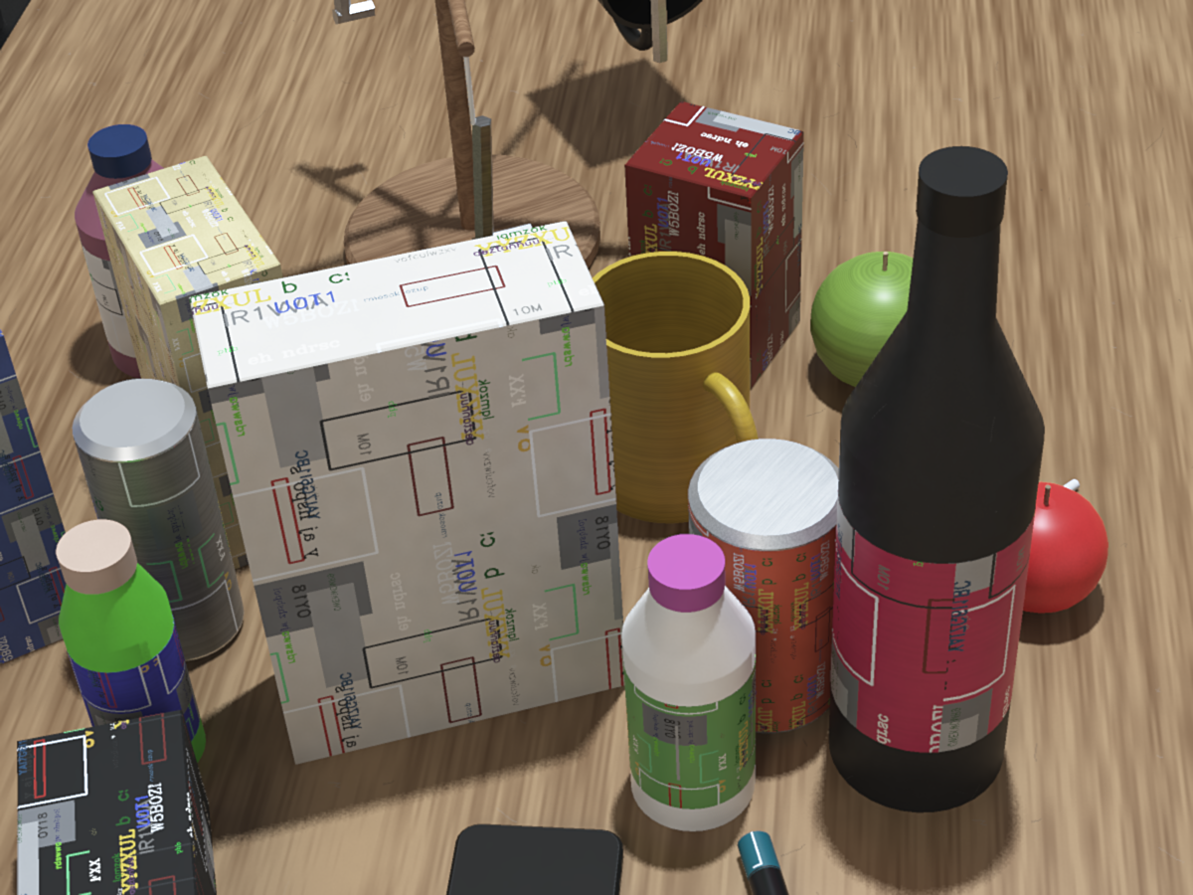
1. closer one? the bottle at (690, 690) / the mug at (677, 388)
The bottle
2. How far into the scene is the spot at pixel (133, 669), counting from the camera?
85.4 cm
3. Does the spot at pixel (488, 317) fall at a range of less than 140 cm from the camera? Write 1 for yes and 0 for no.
1
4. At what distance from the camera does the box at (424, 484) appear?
82.1 cm
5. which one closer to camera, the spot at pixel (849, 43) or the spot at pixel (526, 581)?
The spot at pixel (526, 581)
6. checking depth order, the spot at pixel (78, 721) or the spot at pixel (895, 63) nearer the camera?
The spot at pixel (78, 721)
